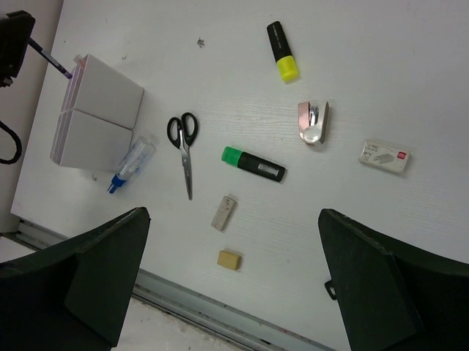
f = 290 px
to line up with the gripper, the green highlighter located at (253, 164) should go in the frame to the left.
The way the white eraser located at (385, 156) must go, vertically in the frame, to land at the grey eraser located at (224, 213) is down.
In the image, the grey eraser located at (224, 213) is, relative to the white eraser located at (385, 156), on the left.
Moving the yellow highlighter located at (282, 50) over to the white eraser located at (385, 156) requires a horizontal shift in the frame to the right.
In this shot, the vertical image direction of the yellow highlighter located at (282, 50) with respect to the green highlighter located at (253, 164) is up.
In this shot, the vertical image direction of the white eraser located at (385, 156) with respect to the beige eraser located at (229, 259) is up.
